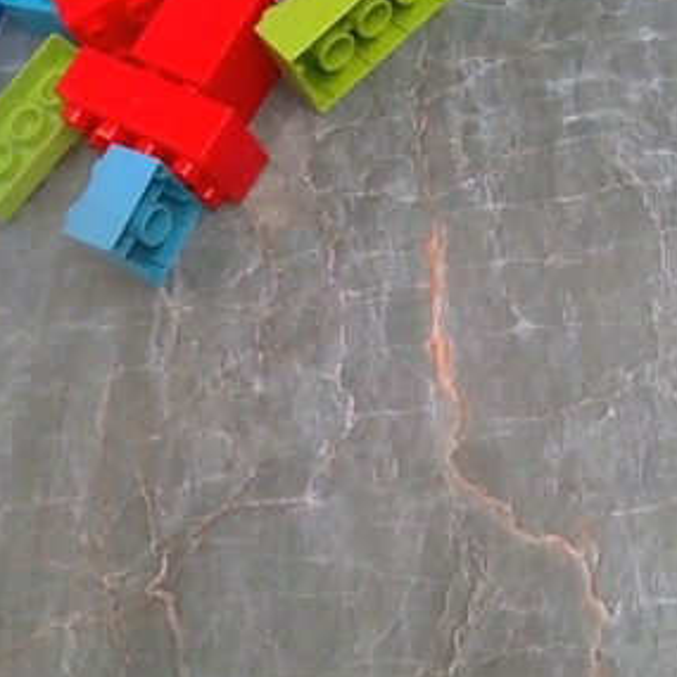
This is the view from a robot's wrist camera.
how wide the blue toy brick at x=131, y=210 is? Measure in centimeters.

Approximately 3 cm.

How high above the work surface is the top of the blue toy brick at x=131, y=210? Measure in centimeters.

Approximately 3 cm.

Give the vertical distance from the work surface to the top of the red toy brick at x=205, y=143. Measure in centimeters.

Approximately 3 cm.

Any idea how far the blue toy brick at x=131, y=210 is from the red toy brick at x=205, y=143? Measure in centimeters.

Approximately 3 cm.

